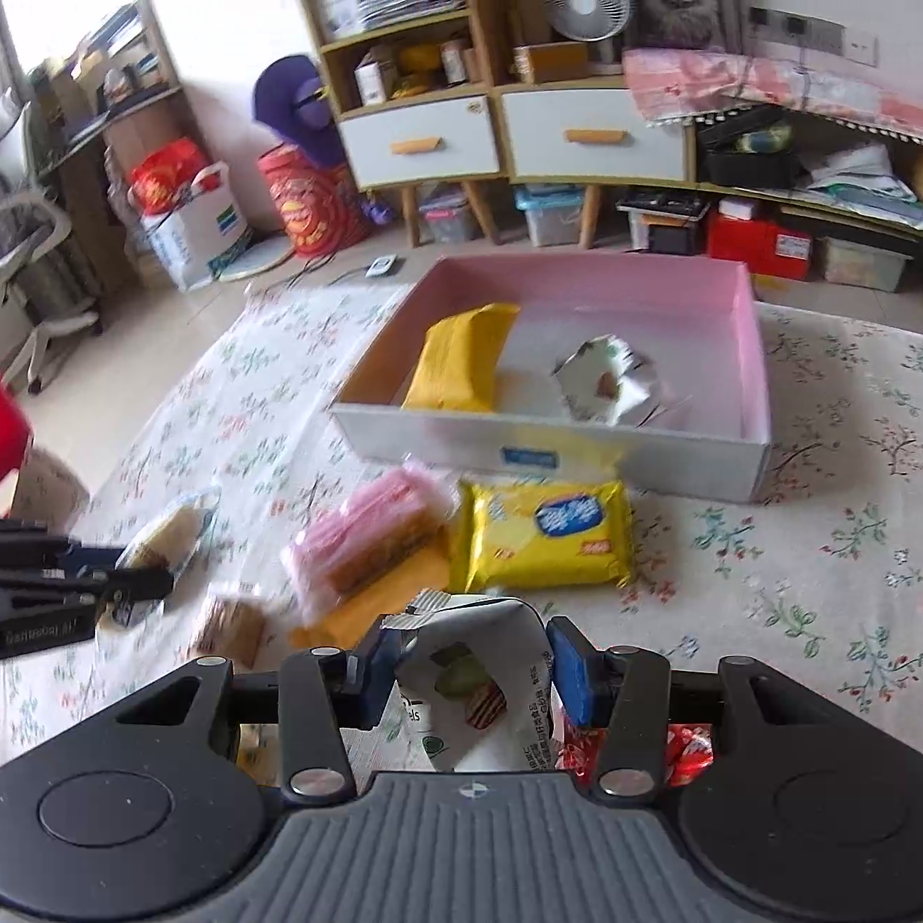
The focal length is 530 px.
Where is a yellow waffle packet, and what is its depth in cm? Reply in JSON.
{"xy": [550, 533], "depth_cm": 24.8}
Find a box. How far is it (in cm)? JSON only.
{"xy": [550, 62], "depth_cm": 74.9}
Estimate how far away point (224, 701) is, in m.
0.075
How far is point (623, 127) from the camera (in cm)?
80.1
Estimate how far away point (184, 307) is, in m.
1.430
